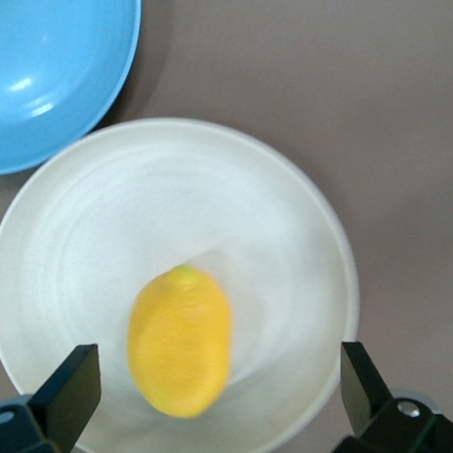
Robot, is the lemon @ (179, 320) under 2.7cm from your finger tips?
nope
